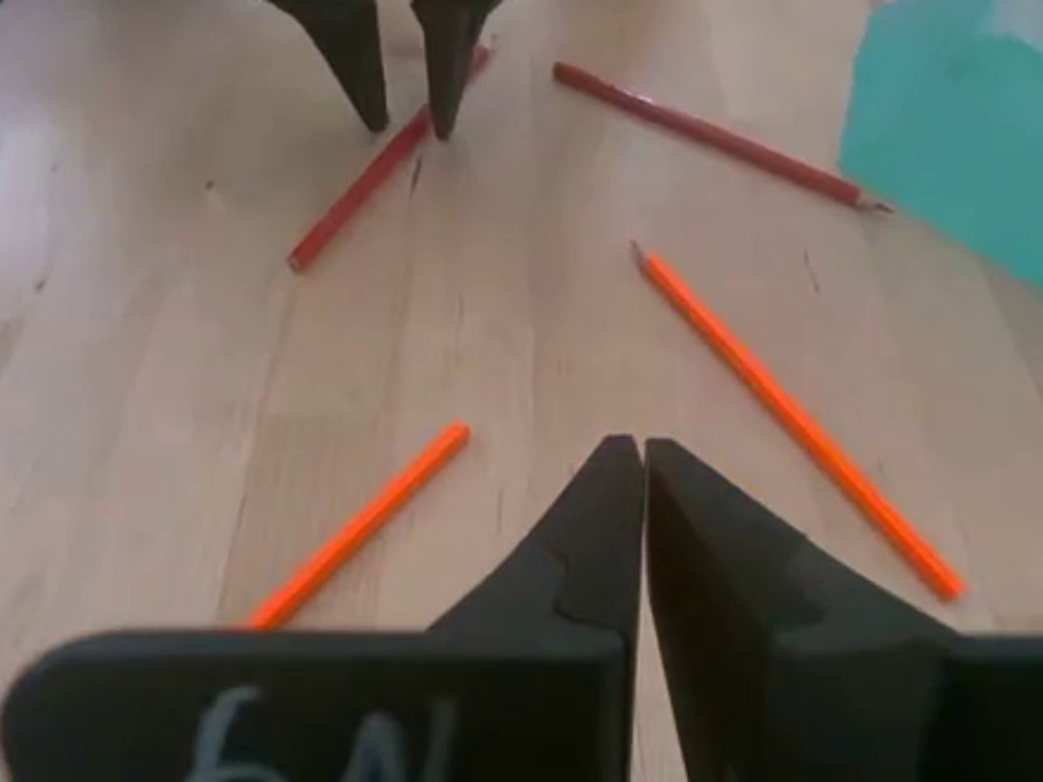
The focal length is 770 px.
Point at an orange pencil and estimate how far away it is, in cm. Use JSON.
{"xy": [856, 486], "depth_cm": 25.5}
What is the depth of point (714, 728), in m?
0.073
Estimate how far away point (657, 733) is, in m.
0.212
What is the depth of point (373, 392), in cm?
27.5
